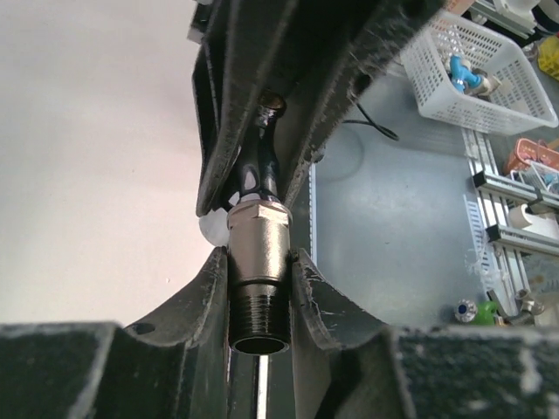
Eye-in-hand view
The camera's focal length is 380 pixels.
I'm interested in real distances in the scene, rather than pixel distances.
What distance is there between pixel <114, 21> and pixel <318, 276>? around 0.629 metres
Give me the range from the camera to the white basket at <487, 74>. around 0.914 metres
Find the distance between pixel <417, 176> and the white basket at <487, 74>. around 0.405 metres
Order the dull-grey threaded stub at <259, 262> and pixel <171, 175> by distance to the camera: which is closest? the dull-grey threaded stub at <259, 262>
